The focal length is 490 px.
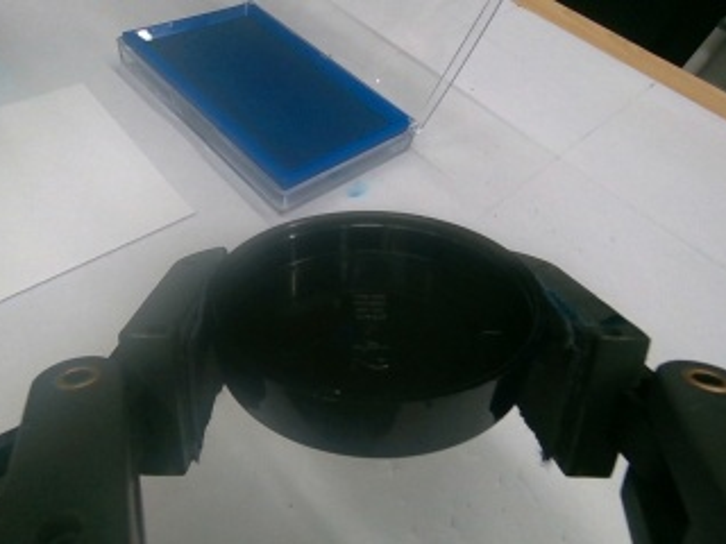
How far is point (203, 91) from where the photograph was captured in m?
0.226

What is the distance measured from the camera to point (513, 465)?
16.6cm

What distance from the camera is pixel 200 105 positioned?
0.720ft

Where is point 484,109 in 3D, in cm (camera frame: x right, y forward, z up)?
(7.1, 29.7, 9.6)

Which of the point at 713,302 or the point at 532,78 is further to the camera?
the point at 532,78

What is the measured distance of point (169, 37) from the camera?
0.812 ft

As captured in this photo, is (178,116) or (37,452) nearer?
(37,452)

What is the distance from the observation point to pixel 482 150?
271 mm

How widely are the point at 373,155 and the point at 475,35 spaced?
17.9cm

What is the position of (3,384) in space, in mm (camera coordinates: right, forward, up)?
(-111, 142, -35)

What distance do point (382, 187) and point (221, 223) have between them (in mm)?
79

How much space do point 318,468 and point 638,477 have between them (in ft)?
0.325

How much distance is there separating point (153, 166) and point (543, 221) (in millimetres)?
184

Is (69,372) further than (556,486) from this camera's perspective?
No

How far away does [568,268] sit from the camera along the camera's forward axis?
0.752 ft

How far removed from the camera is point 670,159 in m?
0.307

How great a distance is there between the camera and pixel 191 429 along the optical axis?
75 mm
